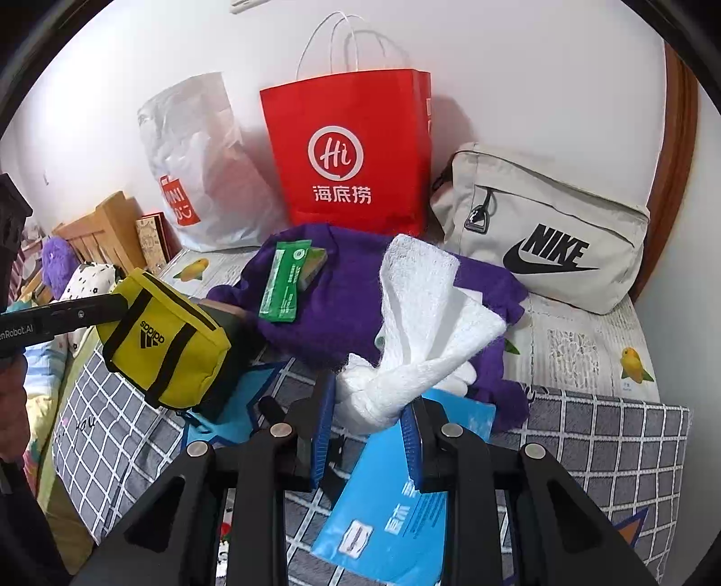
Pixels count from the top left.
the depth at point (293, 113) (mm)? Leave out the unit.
313
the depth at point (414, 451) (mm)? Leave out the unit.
76
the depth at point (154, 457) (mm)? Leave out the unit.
209
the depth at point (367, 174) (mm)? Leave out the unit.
354
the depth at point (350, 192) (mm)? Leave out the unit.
384
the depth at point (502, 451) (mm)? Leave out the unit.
69
